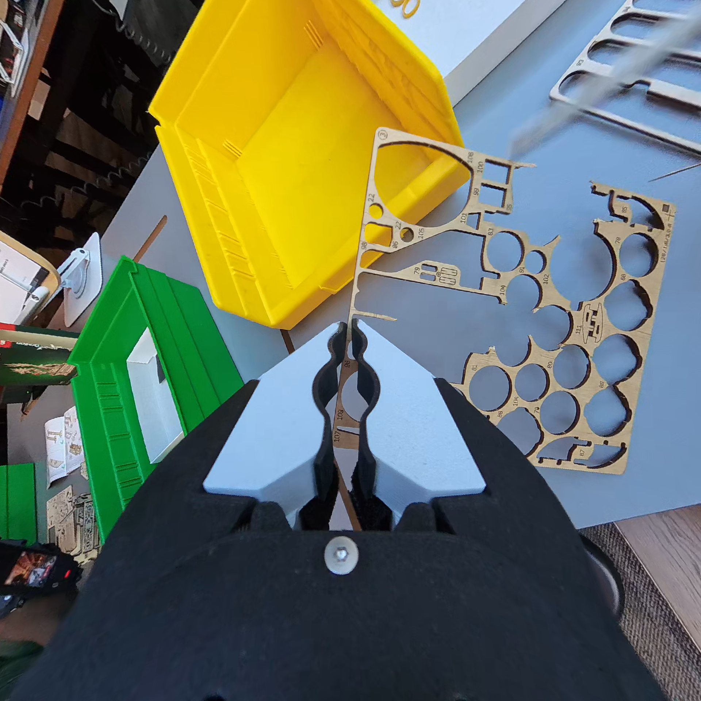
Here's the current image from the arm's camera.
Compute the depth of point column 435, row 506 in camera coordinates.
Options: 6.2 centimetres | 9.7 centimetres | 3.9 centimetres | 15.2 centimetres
6.2 centimetres
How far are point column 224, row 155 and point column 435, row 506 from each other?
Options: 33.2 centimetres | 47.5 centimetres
47.5 centimetres
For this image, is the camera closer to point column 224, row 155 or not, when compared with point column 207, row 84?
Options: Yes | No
No
